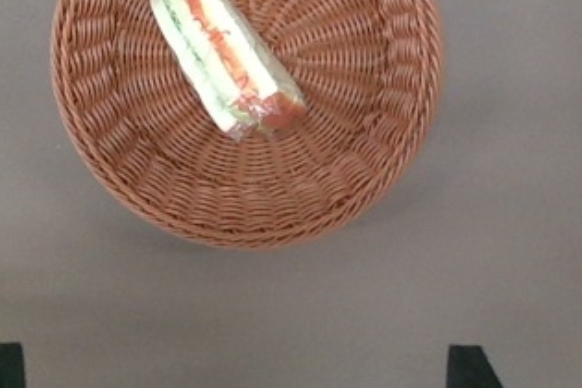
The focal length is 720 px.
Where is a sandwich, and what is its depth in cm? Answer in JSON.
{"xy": [226, 50], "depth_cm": 49.0}
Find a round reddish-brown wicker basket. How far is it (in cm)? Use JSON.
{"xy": [106, 135], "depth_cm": 56.3}
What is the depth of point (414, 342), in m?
0.647
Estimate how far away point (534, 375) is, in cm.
65.6
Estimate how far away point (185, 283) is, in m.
0.631
